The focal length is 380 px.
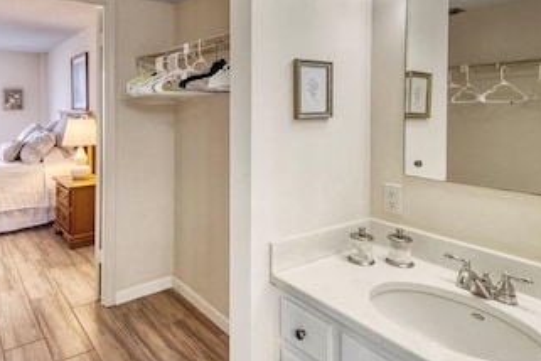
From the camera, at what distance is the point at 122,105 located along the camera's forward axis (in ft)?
8.12

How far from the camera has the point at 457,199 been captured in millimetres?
1523

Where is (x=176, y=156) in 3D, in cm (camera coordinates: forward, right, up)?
(283, -74, 21)

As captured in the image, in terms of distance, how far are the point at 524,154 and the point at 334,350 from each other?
2.88 feet

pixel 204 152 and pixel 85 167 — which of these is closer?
pixel 204 152

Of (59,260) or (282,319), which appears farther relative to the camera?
(59,260)

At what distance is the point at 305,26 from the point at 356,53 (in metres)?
0.31

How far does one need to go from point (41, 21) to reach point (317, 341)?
424 cm

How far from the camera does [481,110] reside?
1.43m

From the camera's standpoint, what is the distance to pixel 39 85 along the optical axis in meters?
5.80

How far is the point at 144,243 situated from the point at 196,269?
0.44 meters

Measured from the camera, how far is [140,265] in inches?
112

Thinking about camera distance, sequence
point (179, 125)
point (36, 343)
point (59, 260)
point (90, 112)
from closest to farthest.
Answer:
point (36, 343)
point (179, 125)
point (59, 260)
point (90, 112)

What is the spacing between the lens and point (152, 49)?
8.48ft

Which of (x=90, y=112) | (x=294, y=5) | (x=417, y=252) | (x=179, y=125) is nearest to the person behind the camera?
(x=294, y=5)

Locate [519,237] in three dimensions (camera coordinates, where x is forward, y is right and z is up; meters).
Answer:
(1.40, 0.79, -0.16)

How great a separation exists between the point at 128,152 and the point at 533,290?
224cm

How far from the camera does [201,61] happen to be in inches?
77.6

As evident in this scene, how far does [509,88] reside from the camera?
1.35 m

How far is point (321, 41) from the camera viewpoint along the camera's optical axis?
141 cm

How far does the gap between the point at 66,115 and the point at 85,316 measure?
324cm

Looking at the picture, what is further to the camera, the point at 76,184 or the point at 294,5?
the point at 76,184

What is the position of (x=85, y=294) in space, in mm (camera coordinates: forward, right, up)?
(2843, -1405, -815)
